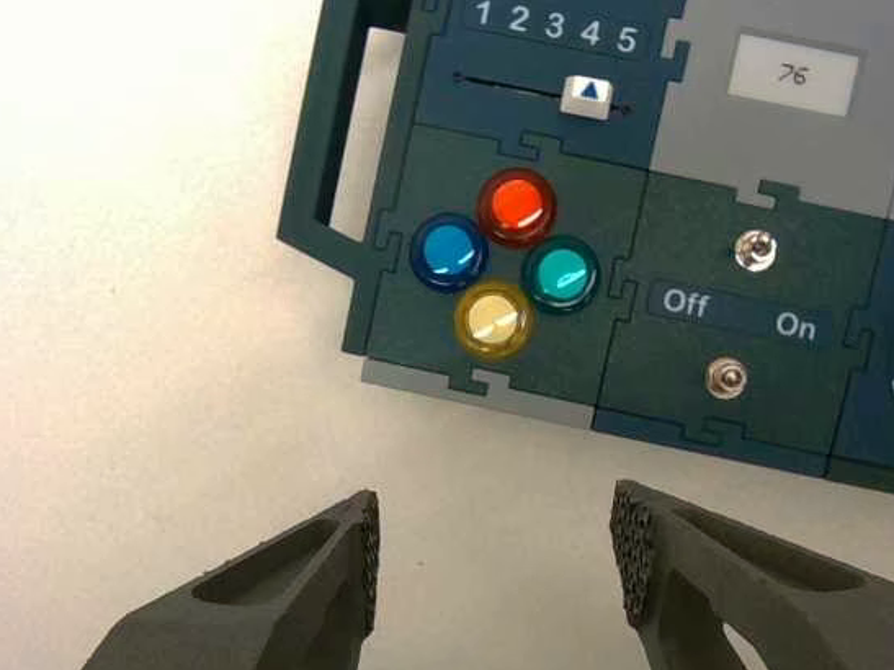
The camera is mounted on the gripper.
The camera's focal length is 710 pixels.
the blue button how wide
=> Probably around 2.8 cm.
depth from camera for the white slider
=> Somewhere near 27.1 cm.
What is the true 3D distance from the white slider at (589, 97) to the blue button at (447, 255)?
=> That's roughly 8.1 cm.
